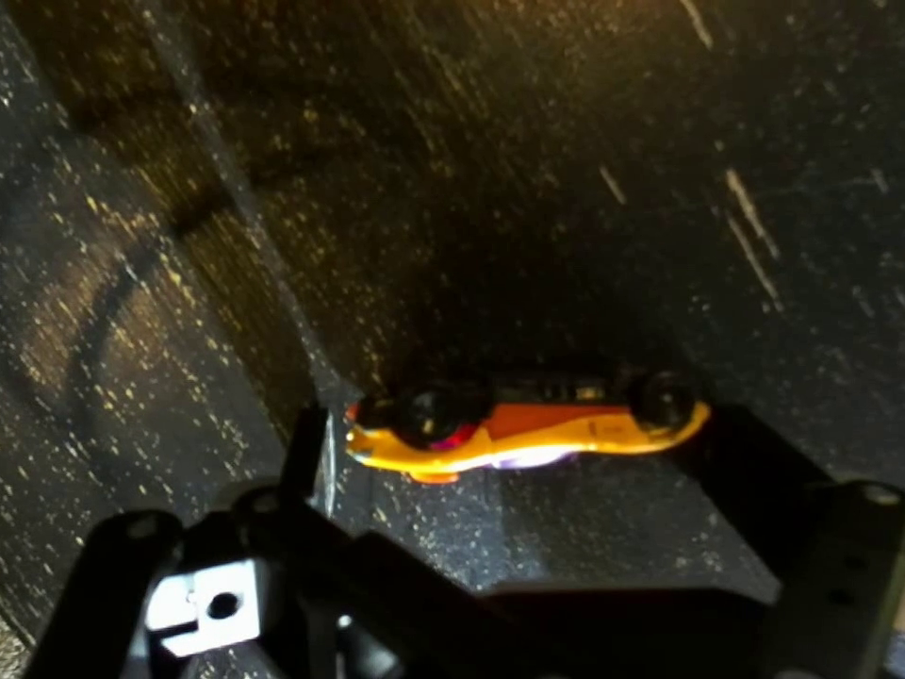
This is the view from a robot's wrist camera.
The real-world width of the toy car at column 504, row 422 is close to two centimetres.
The overall length of the toy car at column 504, row 422 works out to eight centimetres.
The toy car at column 504, row 422 has a depth from the camera of fourteen centimetres.
